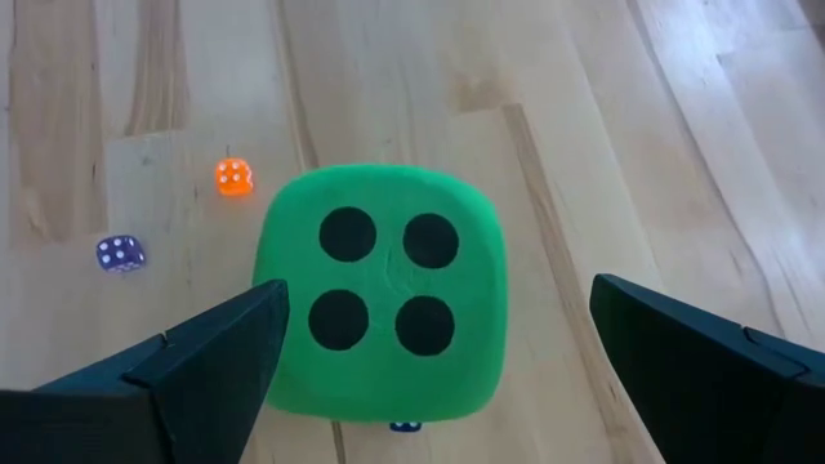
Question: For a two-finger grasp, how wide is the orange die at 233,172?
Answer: 0.6 inches

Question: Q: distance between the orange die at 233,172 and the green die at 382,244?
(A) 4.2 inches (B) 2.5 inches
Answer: (A)

